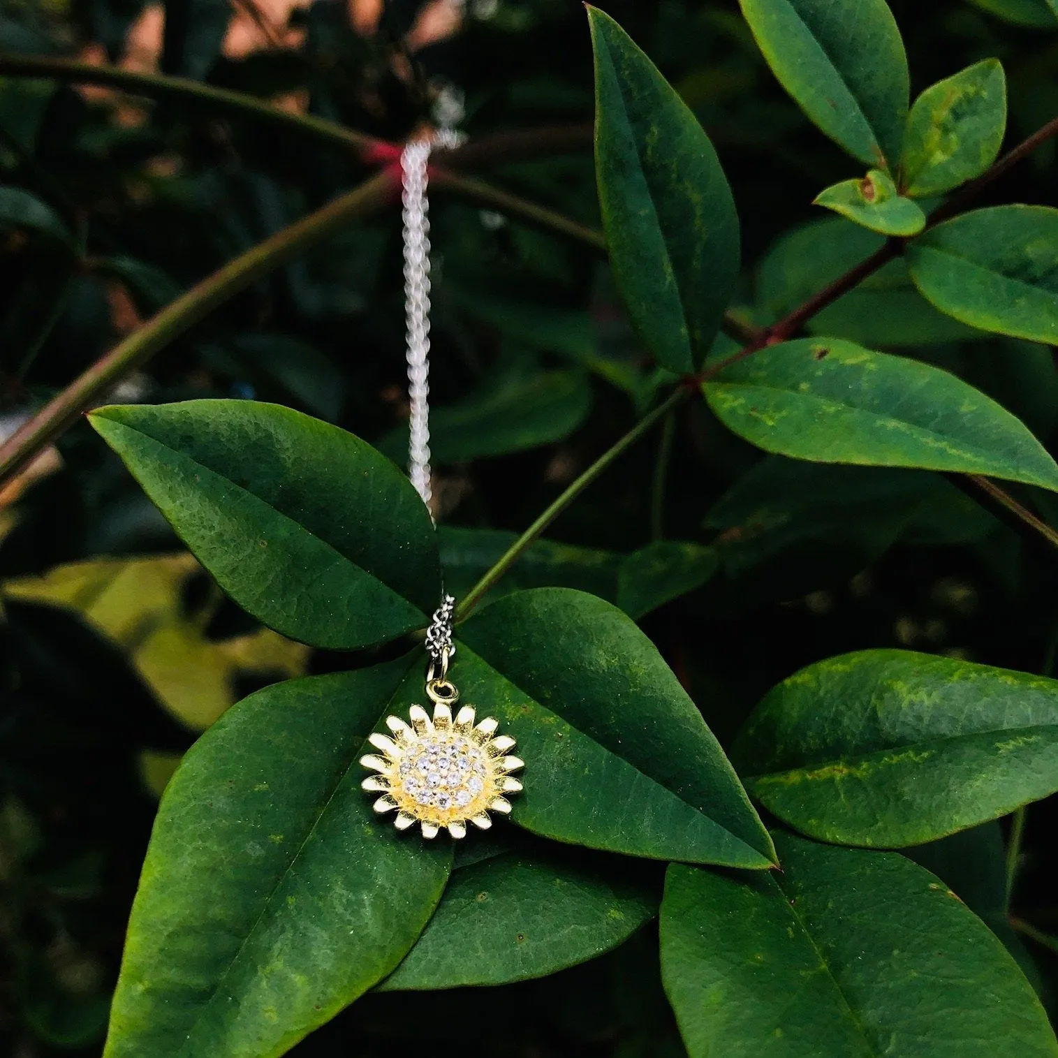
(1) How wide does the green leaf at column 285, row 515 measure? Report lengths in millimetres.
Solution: 16
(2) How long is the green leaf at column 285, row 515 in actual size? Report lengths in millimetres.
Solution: 32
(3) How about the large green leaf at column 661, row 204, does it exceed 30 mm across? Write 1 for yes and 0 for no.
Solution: 0
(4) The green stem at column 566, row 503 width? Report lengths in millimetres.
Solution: 1
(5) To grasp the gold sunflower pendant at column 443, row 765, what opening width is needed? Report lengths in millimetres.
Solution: 13
